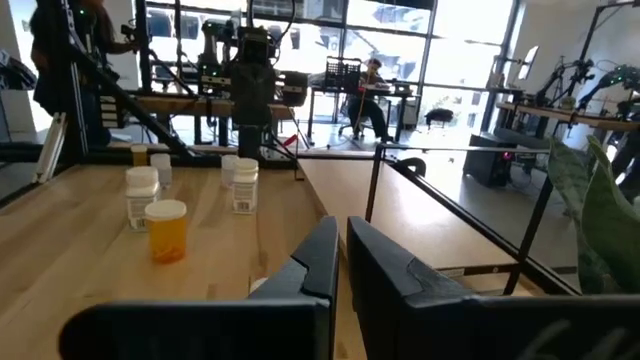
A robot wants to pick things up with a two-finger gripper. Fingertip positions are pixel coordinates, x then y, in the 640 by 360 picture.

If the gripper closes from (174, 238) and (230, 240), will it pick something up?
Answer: No

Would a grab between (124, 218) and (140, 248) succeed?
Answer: No

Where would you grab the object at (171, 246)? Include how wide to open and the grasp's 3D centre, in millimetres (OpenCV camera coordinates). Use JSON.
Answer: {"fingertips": [[142, 228], [192, 231]], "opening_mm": 59, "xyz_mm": [-182, 59, 389]}

